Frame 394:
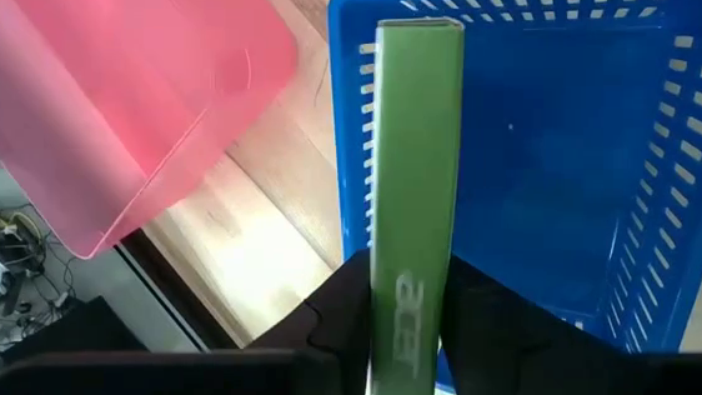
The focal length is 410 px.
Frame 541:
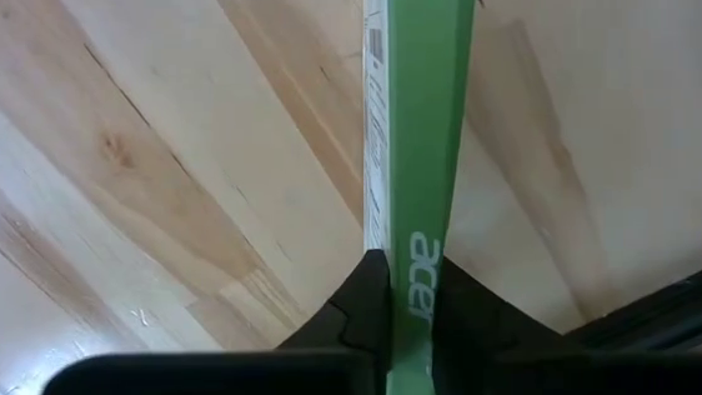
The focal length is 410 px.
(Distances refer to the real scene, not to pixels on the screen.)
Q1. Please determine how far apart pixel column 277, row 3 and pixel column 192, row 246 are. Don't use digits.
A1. Ten centimetres

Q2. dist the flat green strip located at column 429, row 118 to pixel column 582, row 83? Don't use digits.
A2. Twelve centimetres

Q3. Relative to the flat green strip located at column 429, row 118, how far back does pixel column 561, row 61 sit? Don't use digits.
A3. Eight centimetres

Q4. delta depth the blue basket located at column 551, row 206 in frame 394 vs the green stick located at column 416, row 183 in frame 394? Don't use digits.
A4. Ten centimetres

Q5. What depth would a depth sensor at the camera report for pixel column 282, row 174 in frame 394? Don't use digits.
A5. Twenty-four centimetres

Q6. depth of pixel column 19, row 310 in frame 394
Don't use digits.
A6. Two hundred thirty-five centimetres

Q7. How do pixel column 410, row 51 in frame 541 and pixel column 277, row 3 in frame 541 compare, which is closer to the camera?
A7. Pixel column 410, row 51 in frame 541

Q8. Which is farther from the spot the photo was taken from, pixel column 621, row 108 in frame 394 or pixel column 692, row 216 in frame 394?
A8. Pixel column 621, row 108 in frame 394

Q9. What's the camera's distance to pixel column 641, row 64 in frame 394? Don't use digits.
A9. Fourteen centimetres

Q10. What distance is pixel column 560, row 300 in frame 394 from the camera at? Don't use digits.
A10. Eighteen centimetres

